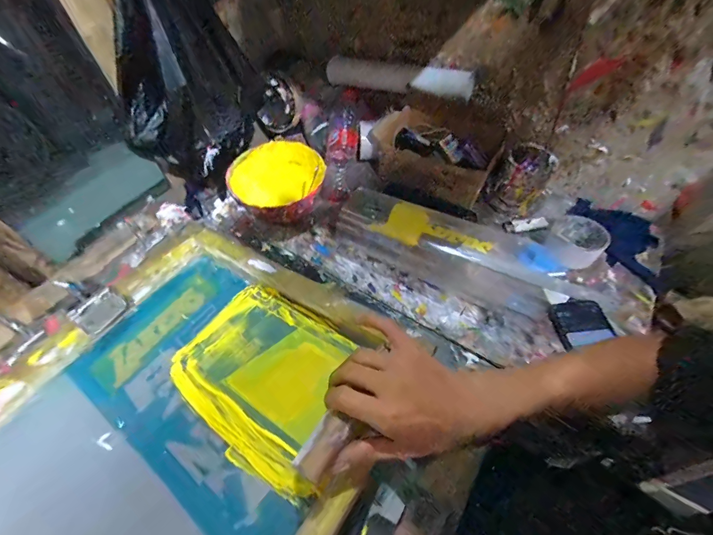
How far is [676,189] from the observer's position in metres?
0.521

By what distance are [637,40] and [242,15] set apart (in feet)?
2.201

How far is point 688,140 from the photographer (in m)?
0.488

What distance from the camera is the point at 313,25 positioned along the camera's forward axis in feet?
2.168

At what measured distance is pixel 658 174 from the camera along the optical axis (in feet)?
1.849

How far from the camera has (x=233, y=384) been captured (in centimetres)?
42.1

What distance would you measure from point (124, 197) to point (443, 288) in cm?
76.2

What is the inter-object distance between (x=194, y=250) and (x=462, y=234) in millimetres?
466

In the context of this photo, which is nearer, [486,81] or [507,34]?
[507,34]

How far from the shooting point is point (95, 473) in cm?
43.2

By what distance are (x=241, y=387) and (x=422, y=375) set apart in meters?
0.251

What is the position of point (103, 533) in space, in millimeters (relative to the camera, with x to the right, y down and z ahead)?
(-302, 317, 393)

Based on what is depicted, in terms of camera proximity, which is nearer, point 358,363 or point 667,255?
point 358,363

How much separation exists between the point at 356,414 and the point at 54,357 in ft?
1.461

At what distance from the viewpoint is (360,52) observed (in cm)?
67.1

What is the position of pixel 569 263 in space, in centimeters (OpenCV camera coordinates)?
(34.9, -0.7, 53.9)

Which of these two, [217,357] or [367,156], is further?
[367,156]

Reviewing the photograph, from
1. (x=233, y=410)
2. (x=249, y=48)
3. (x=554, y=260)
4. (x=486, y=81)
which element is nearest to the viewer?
(x=233, y=410)

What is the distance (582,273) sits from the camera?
534 millimetres

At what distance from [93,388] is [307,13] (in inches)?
29.20

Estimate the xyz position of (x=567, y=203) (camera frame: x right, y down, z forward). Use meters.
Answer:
(0.419, -0.128, 0.656)

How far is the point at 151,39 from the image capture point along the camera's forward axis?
1.614ft

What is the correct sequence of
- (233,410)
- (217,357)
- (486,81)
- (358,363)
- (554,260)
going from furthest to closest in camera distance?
1. (486,81)
2. (554,260)
3. (217,357)
4. (233,410)
5. (358,363)
